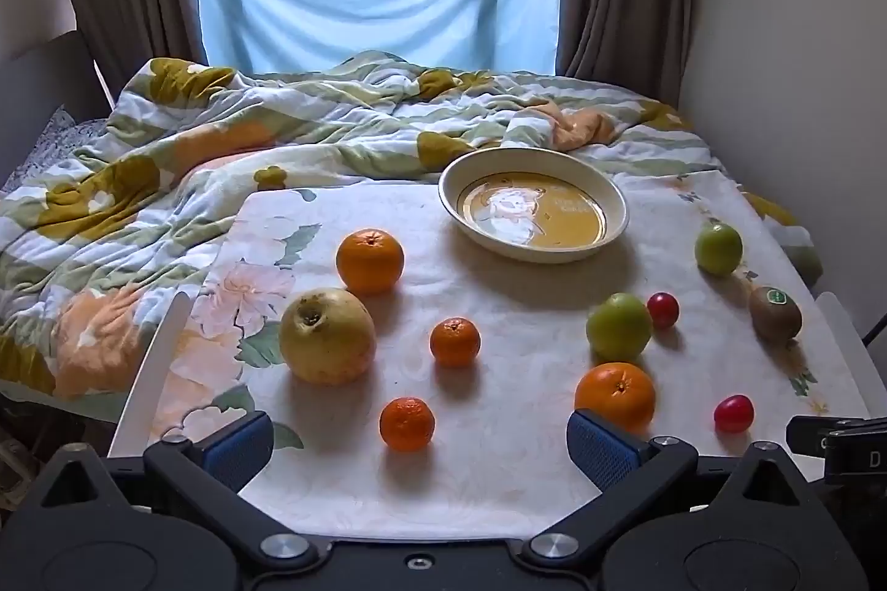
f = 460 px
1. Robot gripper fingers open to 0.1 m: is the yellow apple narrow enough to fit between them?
Yes
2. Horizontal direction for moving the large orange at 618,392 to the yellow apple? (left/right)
left
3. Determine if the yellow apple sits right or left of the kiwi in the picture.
left
